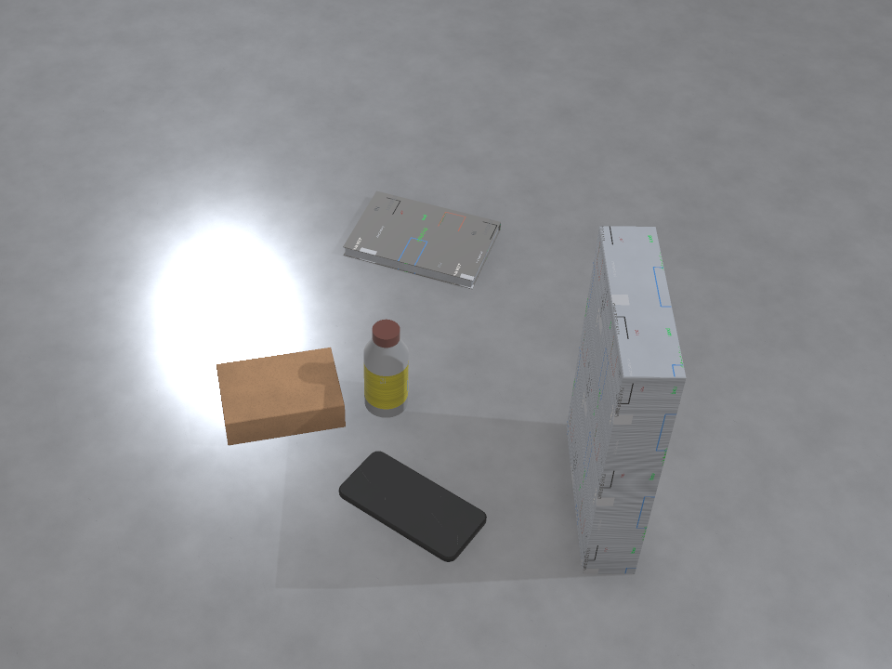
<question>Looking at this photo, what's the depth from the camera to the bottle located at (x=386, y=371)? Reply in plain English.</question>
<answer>I'd say 134 cm.</answer>
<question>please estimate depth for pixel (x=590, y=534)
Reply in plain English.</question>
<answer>It's about 121 cm away.</answer>
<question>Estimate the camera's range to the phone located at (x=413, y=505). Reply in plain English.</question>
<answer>Approximately 130 cm.</answer>
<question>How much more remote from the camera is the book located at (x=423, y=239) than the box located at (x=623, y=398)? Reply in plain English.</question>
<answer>By about 52 cm.</answer>
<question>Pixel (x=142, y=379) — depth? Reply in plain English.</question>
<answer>Its depth is about 142 cm.</answer>
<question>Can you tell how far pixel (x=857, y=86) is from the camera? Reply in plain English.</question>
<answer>187 cm or so.</answer>
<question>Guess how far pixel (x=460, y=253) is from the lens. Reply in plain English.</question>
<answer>About 157 cm.</answer>
